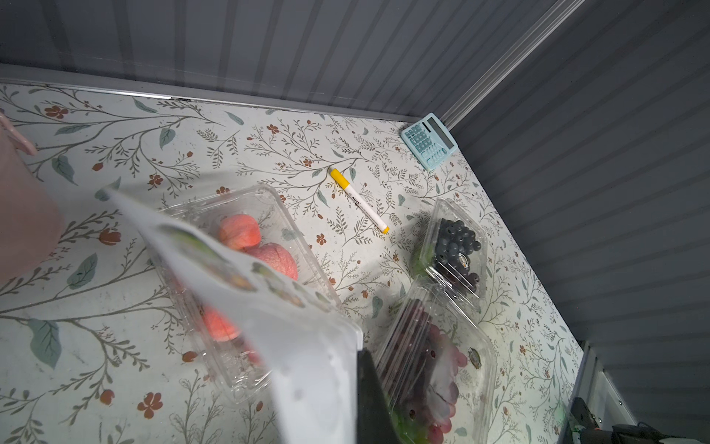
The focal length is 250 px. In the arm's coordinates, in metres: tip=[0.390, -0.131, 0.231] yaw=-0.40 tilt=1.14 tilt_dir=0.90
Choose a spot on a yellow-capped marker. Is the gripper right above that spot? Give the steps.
Yellow-capped marker: pixel (336, 174)
Where the gripper would land: (247, 386)
Offset right in the image ≈ 0.079 m
Offset up in the image ≈ 0.294 m
Image right, in the arm's axes = (cos(yaw), sin(yaw)) = (cos(-0.40), sin(-0.40)) = (0.921, -0.389)
Image up, in the arm's axes = (-sin(yaw), cos(yaw)) = (0.389, 0.921)
Move = offset right · image right + offset up · image up = 0.079 · (0.921, -0.389) + 0.294 · (0.389, 0.921) = (0.187, 0.240) m
Goal = tip + move = (0.390, -0.131) + (0.187, 0.240) = (0.577, 0.109) m
Length of the move = √(0.187² + 0.240²) = 0.304 m
Lined up (within 0.02 m)? 0.304 ≥ 0.02, so no
